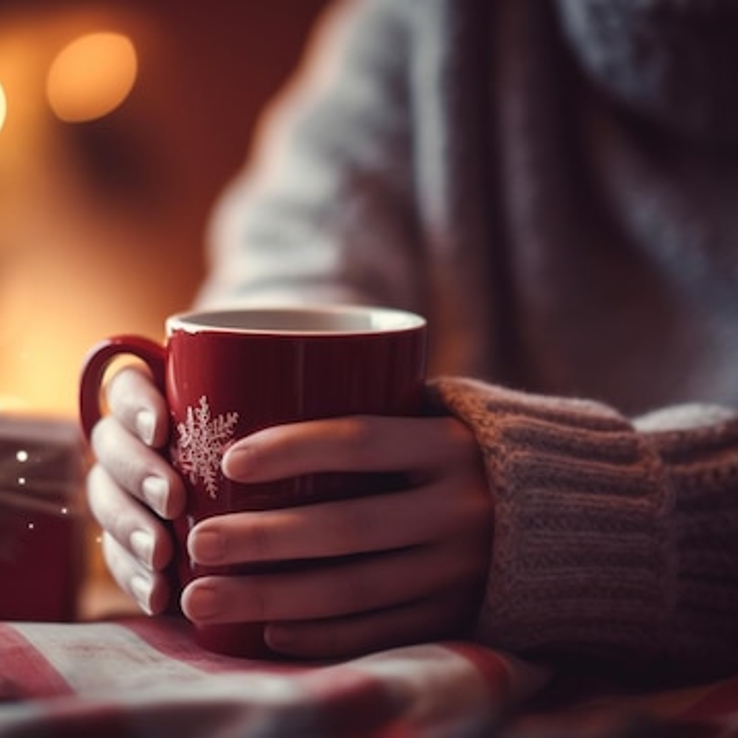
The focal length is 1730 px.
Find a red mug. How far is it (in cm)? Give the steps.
Position in the image: (256, 396)
Endpoints: (174, 524), (396, 310)
Apparent size = √((396 − 174)² + (524 − 310)²) = 308 px
Real size ≈ 10.2 cm
Depth = focal length × real size ÷ apparent size = 1730 × 10.2 ÷ 308 = 57.3 cm
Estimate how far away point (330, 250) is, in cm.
84.9
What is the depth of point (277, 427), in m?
0.56
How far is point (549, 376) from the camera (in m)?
0.85
